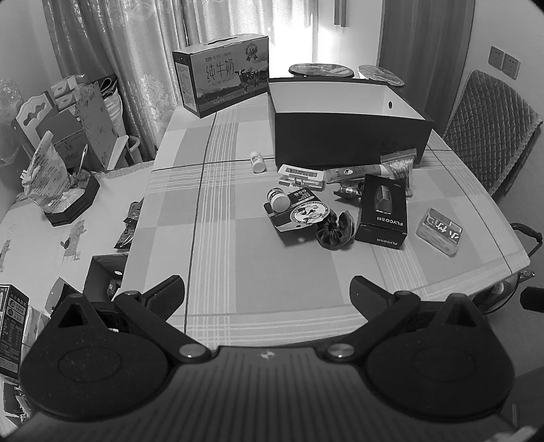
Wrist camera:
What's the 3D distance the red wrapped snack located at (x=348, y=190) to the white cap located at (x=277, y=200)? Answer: 12.7 centimetres
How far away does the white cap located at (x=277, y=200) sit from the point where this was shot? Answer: 40.0 centimetres
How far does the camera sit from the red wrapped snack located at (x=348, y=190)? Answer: 42.3 centimetres
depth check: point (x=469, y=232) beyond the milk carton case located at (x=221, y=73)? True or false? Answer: False
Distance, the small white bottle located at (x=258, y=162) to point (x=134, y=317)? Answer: 44.2 centimetres
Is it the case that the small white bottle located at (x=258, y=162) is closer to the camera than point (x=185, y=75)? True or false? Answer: True
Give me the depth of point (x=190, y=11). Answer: 102.4 centimetres
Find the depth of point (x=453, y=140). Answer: 90.3 centimetres
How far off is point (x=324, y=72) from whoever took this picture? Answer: 66.4 centimetres
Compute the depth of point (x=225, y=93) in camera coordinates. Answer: 65.4 centimetres
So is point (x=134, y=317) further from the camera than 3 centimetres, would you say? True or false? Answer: True
